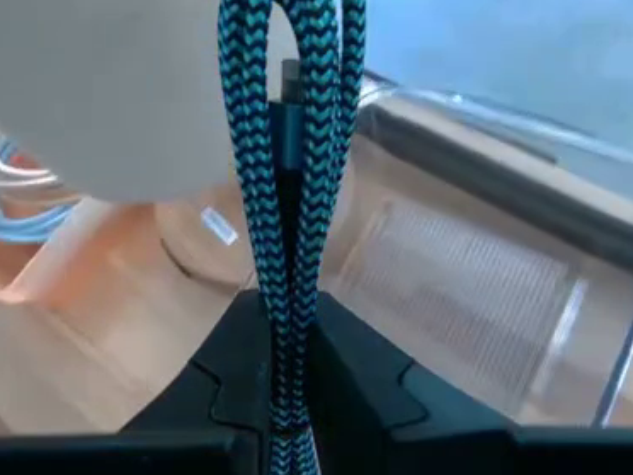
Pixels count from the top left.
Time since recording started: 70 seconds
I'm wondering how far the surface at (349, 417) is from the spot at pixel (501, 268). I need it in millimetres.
approx. 311 millimeters
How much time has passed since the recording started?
70 seconds
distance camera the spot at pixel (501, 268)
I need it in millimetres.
approx. 363 millimeters
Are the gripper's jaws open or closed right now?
closed
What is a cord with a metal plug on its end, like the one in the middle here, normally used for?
charging or connecting devices
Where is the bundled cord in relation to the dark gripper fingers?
The bundled cord is held between the dark gripper fingers.
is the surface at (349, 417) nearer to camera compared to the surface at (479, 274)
yes
